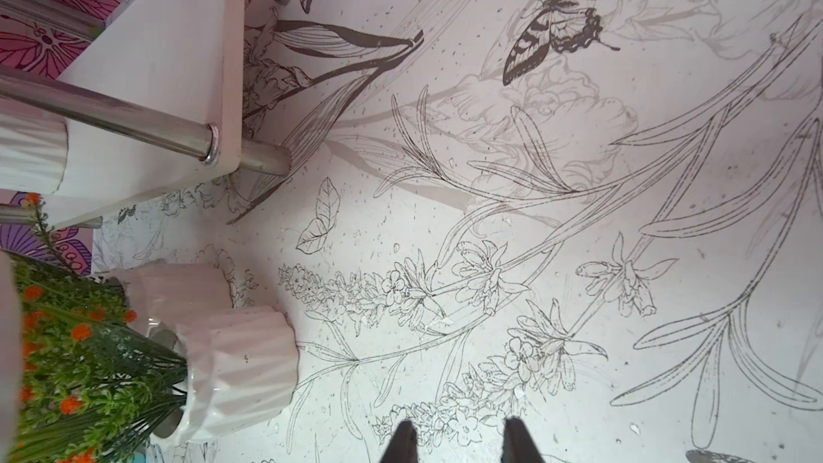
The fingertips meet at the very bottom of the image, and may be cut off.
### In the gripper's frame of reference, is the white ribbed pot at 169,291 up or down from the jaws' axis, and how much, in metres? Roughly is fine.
0.11 down

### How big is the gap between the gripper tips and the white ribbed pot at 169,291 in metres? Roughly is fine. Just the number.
0.35

